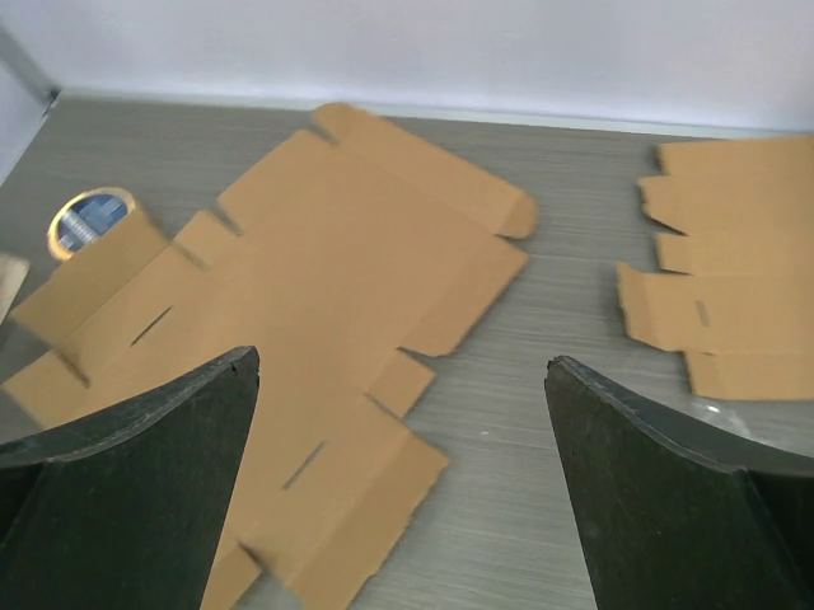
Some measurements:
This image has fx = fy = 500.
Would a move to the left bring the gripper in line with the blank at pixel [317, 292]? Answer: yes
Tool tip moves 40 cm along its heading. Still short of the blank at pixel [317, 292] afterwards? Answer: no
